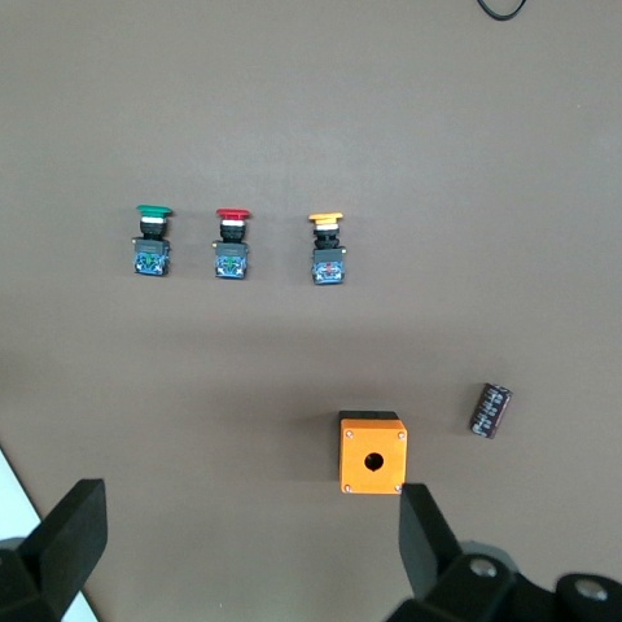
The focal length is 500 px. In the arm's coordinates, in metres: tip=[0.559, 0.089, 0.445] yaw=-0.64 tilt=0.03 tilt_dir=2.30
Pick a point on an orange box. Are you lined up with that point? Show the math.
Orange box: pixel (372, 437)
Spot straight below the gripper: (288, 321)
Error right in the image ≈ 0.095 m
Error up in the image ≈ -0.125 m
Image right, in the arm's axes = (cos(yaw), sin(yaw)) = (cos(-0.64), sin(-0.64)) = (0.802, -0.597)
Image up, in the arm's axes = (-sin(yaw), cos(yaw)) = (0.597, 0.802)
Move = error right × image right + error up × image up = 0.095 × (0.802, -0.597) + (-0.125) × (0.597, 0.802) = (0.002, -0.157) m
Goal = tip + move = (0.559, 0.089) + (0.002, -0.157) = (0.561, -0.068) m
Distance to move = √(0.002² + (-0.157)²) = 0.157 m
Lined up (within 0.02 m)? 0.157 ≥ 0.02, so no
